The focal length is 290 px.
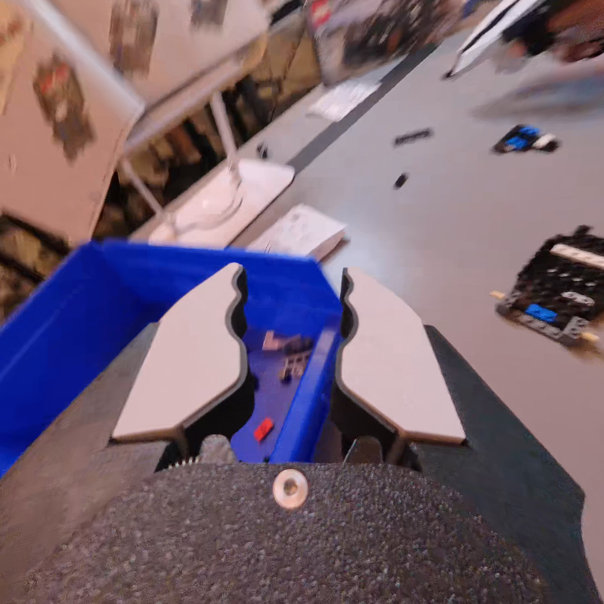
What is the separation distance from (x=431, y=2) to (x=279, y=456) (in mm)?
723

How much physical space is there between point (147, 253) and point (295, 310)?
154 millimetres

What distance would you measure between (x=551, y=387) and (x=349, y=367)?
0.631 ft

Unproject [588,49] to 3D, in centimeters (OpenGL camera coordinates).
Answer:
(30.8, 27.2, -30.6)

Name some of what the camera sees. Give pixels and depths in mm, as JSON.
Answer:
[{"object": "blue bin", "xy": [63, 318], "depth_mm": 299}]

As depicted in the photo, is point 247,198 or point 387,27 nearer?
point 247,198

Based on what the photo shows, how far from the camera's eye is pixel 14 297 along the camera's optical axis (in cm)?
199.4

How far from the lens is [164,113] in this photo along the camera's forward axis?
0.29 m

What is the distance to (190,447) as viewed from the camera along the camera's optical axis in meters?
0.07

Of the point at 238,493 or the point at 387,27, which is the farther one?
the point at 387,27

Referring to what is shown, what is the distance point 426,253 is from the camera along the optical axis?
28.2cm

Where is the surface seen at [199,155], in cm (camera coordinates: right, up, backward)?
(-71.7, 102.6, -195.8)

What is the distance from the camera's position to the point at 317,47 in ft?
1.69

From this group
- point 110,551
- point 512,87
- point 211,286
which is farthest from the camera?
point 512,87

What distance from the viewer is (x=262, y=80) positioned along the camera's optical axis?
272.9 centimetres

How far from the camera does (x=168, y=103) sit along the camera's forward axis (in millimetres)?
290

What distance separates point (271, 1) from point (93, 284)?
6.460ft

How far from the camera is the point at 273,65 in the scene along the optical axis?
299.5 centimetres
